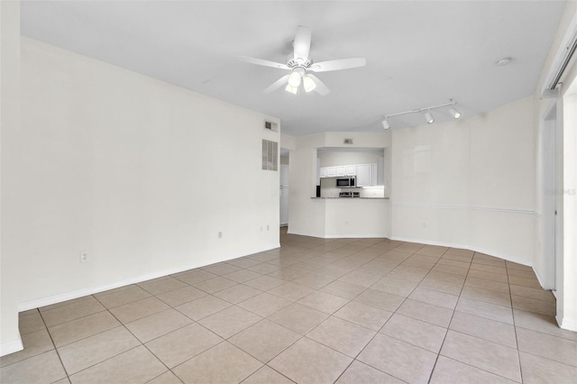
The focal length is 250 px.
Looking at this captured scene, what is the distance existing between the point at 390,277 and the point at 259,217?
2.57 meters

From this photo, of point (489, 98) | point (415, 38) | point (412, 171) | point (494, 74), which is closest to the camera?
point (415, 38)

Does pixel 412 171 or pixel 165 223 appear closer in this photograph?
pixel 165 223

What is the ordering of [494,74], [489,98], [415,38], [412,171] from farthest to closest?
[412,171], [489,98], [494,74], [415,38]

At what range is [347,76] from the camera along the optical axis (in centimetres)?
332

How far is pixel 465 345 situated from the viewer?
2.00 meters

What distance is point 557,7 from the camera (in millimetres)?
2055

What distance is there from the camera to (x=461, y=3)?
2.03 metres

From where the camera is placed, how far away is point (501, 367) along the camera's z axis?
1749 millimetres

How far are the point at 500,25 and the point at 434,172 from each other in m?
3.83

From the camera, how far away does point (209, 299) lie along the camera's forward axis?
2.83 meters

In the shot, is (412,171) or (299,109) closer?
(299,109)

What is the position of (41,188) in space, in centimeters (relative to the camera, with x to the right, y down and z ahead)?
(-253, -3, 258)

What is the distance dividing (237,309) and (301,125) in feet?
14.3

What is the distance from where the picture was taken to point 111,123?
3061 mm

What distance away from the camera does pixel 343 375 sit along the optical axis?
1.66 meters

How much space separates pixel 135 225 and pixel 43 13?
227cm

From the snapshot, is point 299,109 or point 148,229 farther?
point 299,109

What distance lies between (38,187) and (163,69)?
6.19 ft

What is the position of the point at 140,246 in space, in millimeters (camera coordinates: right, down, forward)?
(-1952, 718, 3322)

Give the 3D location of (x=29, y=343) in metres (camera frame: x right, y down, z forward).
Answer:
(-2.03, 1.19, 1.97)

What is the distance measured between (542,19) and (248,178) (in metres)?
4.11

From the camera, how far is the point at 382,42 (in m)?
2.58
